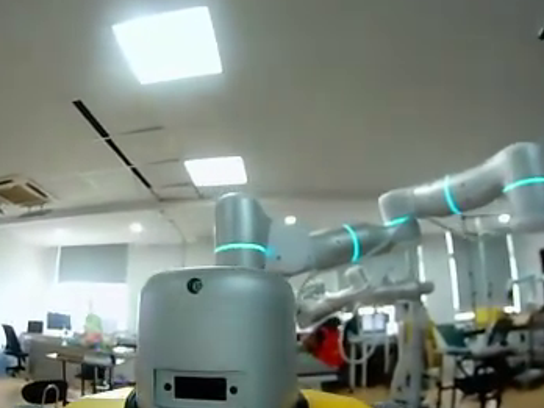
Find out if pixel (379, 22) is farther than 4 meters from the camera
no
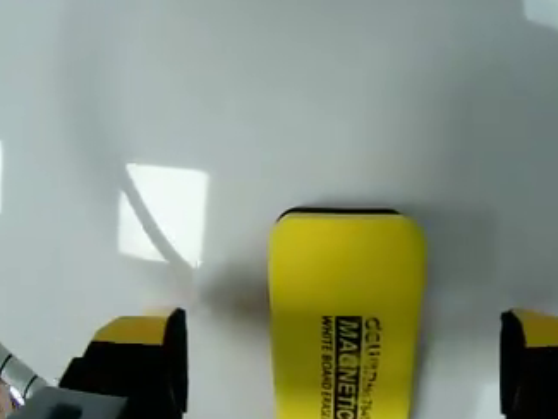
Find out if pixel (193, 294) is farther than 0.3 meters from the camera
no
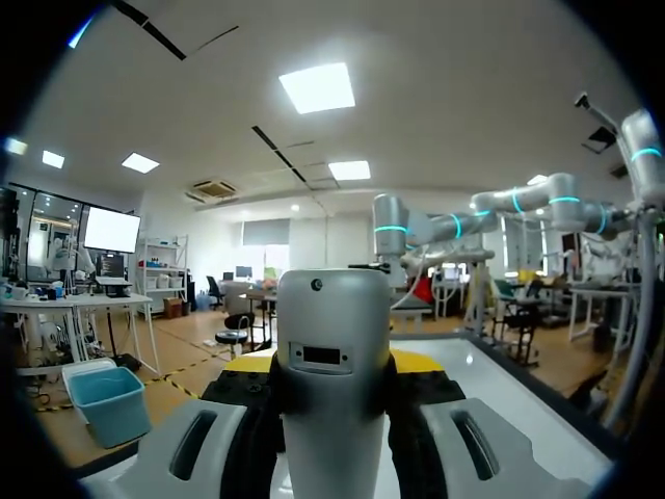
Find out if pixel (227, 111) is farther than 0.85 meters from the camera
yes
